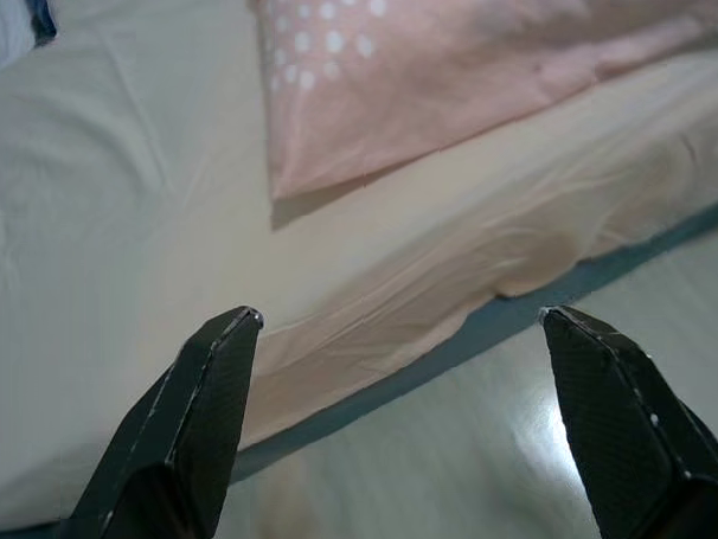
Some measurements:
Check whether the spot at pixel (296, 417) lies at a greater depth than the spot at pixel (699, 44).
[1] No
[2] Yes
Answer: 2
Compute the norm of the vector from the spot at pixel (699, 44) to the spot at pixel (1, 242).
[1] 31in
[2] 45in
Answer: 1
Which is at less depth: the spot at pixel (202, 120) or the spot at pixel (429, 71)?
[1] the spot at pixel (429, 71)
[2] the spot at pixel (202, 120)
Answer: 1
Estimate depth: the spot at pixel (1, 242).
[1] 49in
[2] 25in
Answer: 2
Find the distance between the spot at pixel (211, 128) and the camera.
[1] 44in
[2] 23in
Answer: 2
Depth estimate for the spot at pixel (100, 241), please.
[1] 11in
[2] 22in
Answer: 2
